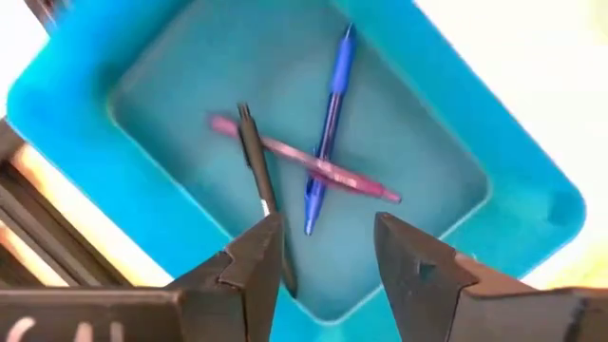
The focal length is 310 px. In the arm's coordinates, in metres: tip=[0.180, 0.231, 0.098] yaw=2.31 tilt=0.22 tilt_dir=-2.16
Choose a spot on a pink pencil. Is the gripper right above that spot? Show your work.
Pink pencil: at (338, 177)
Where the gripper would land: (329, 182)
Gap right in the picture ~ 0.005 m
Gap up in the picture ~ 0.004 m
Picture right, in the arm's axes = (cos(yaw), sin(yaw)) = (cos(2.31), sin(2.31)) = (-0.674, 0.739)
Picture up, in the arm's axes = (-sin(yaw), cos(yaw)) = (-0.739, -0.674)
Move = gap right * picture right + gap up * picture up = 0.005 * (-0.674, 0.739) + 0.004 * (-0.739, -0.674) = (-0.006, 0.001) m
New position = tip + move = (0.180, 0.231) + (-0.006, 0.001) = (0.174, 0.232) m
Distance to move = sqrt((-0.006)**2 + 0.001**2) = 0.006 m
Lined up (within 0.02 m)? 0.006 < 0.02, so yes
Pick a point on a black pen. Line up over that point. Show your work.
Black pen: at (248, 129)
Where the gripper would land: (329, 182)
Gap right in the picture ~ -0.054 m
Gap up in the picture ~ 0.036 m
Picture right, in the arm's axes = (cos(yaw), sin(yaw)) = (cos(2.31), sin(2.31)) = (-0.674, 0.739)
Picture up, in the arm's axes = (-sin(yaw), cos(yaw)) = (-0.739, -0.674)
Move = gap right * picture right + gap up * picture up = -0.054 * (-0.674, 0.739) + 0.036 * (-0.739, -0.674) = (0.010, -0.064) m
New position = tip + move = (0.180, 0.231) + (0.010, -0.064) = (0.190, 0.167) m
Distance to move = sqrt(0.010**2 + (-0.064)**2) = 0.065 m
Already lined up (within 0.02 m)? 0.065 >= 0.02, so no
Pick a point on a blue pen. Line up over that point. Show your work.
Blue pen: at (315, 186)
Where the gripper would land: (329, 182)
Gap right in the picture ~ -0.009 m
Gap up in the picture ~ -0.003 m
Picture right, in the arm's axes = (cos(yaw), sin(yaw)) = (cos(2.31), sin(2.31)) = (-0.674, 0.739)
Picture up, in the arm's axes = (-sin(yaw), cos(yaw)) = (-0.739, -0.674)
Move = gap right * picture right + gap up * picture up = -0.009 * (-0.674, 0.739) + (-0.003) * (-0.739, -0.674) = (0.008, -0.005) m
New position = tip + move = (0.180, 0.231) + (0.008, -0.005) = (0.188, 0.226) m
Distance to move = sqrt(0.008**2 + (-0.005)**2) = 0.009 m
Already lined up (within 0.02 m)? 0.009 < 0.02, so yes
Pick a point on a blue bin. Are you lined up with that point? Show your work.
Blue bin: at (144, 65)
Where the gripper would land: (329, 182)
Gap right in the picture ~ -0.127 m
Gap up in the picture ~ 0.080 m
Picture right, in the arm's axes = (cos(yaw), sin(yaw)) = (cos(2.31), sin(2.31)) = (-0.674, 0.739)
Picture up, in the arm's axes = (-sin(yaw), cos(yaw)) = (-0.739, -0.674)
Move = gap right * picture right + gap up * picture up = -0.127 * (-0.674, 0.739) + 0.080 * (-0.739, -0.674) = (0.026, -0.148) m
New position = tip + move = (0.180, 0.231) + (0.026, -0.148) = (0.206, 0.083) m
Distance to move = sqrt(0.026**2 + (-0.148)**2) = 0.150 m
Lined up (within 0.02 m)? 0.150 >= 0.02, so no
